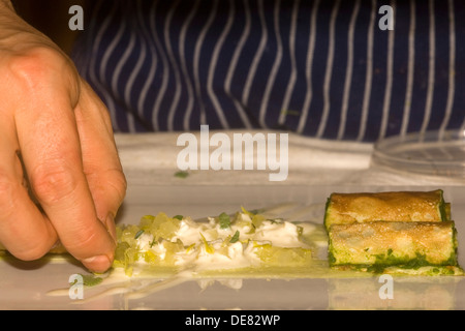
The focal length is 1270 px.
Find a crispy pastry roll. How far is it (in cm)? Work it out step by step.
Location: (393, 244)
Opposite edges: (329, 244), (456, 243)
Size in the image = sqrt((456 - 329)**2 + (244 - 243)**2) = 127 px
Real size ~ 6.2 cm
Distance = focal length * real size / size in the image = 1270 * 6.2 / 127 = 62.0 cm
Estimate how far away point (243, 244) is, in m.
0.644
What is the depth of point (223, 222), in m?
0.668
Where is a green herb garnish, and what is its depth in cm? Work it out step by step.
Location: (89, 280)
Opposite edges: (69, 283), (102, 279)
Size in the image = sqrt((102 - 69)**2 + (283 - 279)**2) = 33 px
Real size ~ 1.6 cm
Distance = focal length * real size / size in the image = 1270 * 1.6 / 33 = 61.6 cm
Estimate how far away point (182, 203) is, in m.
0.734
